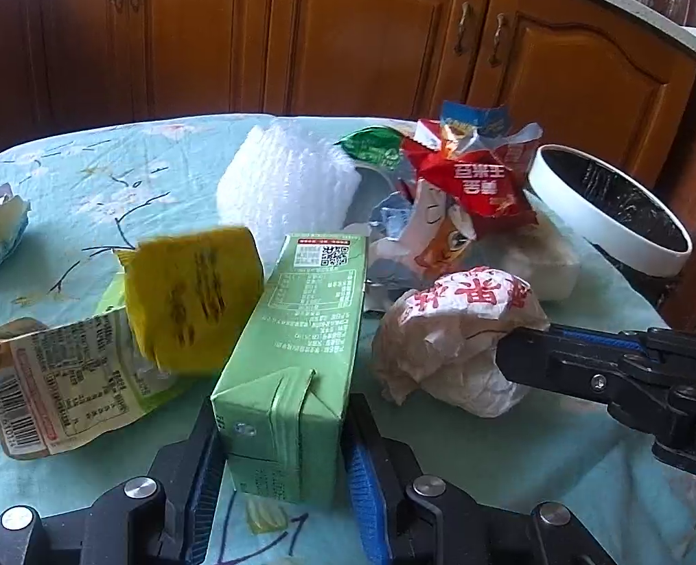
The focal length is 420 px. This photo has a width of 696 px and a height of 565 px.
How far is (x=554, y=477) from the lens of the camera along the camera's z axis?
172mm

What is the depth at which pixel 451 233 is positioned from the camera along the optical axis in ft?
0.682

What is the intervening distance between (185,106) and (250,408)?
117.6 centimetres

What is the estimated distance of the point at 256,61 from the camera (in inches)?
35.64

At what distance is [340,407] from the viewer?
0.311ft

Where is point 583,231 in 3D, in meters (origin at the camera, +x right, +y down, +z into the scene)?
(0.206, -0.045, 0.327)

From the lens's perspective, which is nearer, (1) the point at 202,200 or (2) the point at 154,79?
(1) the point at 202,200

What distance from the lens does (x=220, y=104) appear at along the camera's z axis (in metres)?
1.016

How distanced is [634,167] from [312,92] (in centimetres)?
72.7

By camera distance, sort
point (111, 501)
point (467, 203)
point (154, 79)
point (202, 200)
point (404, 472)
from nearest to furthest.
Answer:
point (111, 501) → point (404, 472) → point (467, 203) → point (202, 200) → point (154, 79)

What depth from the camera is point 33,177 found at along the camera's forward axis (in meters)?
0.298

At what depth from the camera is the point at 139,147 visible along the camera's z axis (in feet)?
1.165

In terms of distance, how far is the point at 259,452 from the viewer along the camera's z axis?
10.3 centimetres

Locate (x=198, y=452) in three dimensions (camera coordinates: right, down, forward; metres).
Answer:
(-0.033, 0.038, 0.085)

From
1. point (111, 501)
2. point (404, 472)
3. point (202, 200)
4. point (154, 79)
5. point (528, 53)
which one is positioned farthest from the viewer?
point (154, 79)

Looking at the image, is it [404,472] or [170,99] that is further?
[170,99]

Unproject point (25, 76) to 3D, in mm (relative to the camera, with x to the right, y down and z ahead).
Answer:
(-1026, -710, 979)

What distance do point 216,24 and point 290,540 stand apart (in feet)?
3.540

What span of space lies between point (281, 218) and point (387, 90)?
2.440 feet

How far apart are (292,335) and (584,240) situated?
32.9 centimetres

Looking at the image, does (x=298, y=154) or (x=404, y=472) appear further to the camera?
(x=298, y=154)

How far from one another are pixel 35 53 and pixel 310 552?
5.134 ft

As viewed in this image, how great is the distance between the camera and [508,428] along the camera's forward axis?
0.624ft
